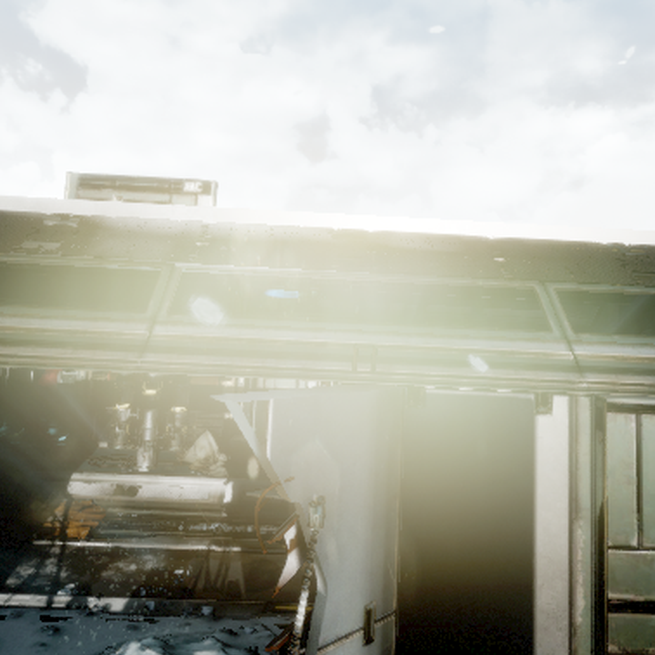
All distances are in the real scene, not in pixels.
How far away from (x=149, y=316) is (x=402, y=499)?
2.56 metres

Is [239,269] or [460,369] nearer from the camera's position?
[460,369]

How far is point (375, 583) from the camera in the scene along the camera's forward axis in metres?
4.22

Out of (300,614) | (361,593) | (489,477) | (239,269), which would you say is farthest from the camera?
(239,269)

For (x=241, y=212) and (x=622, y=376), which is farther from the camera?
(x=241, y=212)

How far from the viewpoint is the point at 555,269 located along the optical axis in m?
6.62

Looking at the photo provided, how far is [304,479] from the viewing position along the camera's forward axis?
12.2 ft

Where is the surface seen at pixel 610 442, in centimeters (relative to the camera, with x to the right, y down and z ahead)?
(212, 83, 434)

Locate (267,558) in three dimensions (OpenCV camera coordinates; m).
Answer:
(-0.89, 3.31, 8.76)

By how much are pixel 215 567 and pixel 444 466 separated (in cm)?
519

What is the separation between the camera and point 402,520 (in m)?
4.46

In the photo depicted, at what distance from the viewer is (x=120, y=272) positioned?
9.65m

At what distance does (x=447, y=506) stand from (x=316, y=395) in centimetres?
153

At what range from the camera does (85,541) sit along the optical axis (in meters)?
8.90

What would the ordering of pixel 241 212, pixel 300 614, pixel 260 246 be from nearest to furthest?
pixel 300 614
pixel 260 246
pixel 241 212

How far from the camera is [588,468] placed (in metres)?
4.50

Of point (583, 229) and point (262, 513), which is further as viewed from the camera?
point (262, 513)

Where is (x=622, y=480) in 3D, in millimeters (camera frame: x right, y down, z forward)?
(2196, 1101, 4355)

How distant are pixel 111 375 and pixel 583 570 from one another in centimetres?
1053

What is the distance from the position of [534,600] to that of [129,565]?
5.89m

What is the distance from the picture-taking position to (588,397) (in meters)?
4.47

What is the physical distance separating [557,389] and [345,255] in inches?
115

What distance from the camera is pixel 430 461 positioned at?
4446mm
